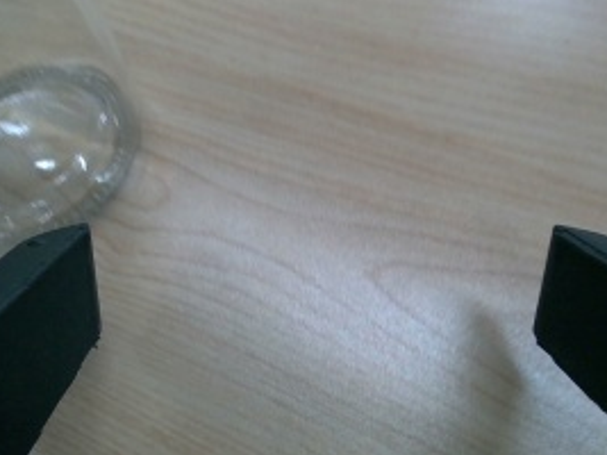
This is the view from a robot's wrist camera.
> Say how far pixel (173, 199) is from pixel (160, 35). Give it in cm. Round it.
6 centimeters
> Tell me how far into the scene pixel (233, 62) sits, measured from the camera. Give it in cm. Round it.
14 centimeters
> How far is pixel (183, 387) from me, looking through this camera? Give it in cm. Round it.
10 centimeters
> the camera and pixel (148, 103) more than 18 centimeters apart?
no
